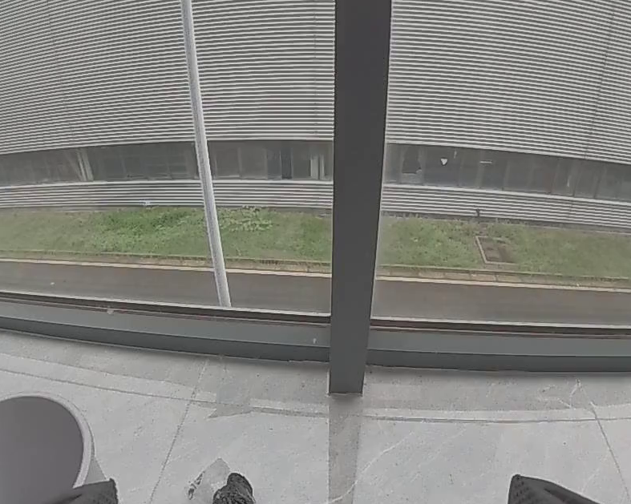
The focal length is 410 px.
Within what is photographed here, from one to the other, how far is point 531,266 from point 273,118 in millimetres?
572

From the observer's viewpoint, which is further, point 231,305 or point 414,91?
point 231,305

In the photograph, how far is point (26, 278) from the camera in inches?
36.65

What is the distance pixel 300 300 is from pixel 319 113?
1.270 feet

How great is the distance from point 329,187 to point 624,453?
2.413ft

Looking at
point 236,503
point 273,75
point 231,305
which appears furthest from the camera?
point 231,305

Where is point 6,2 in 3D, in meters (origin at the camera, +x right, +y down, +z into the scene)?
(-0.572, -0.477, 0.599)

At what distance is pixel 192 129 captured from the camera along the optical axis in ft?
2.34

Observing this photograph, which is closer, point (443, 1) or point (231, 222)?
point (443, 1)

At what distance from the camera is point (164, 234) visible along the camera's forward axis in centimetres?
82.9

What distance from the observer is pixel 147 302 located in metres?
0.92

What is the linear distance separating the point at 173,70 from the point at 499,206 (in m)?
0.62

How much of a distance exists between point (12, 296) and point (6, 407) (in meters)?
0.67

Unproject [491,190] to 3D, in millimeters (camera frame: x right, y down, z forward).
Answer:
(316, -113, 716)

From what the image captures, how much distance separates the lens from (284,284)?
858 mm

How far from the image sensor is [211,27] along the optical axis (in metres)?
0.62

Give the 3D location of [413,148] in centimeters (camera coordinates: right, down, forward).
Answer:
(16.7, -17.7, 69.5)

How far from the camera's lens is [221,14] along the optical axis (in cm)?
60.9

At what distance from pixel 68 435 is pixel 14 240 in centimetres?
65.3

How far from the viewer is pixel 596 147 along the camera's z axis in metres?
0.65

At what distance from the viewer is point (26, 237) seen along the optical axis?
2.844 feet

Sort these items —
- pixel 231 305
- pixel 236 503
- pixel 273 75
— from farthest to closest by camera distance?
pixel 231 305 → pixel 273 75 → pixel 236 503

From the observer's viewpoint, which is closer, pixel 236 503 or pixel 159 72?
pixel 236 503
